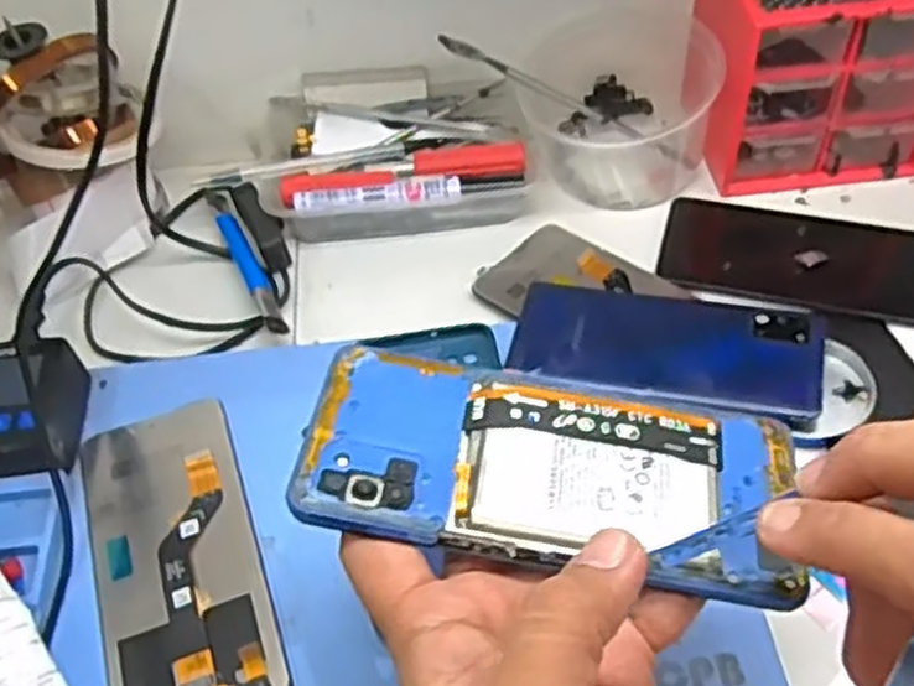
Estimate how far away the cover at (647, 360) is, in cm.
48.9
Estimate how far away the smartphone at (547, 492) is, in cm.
30.3
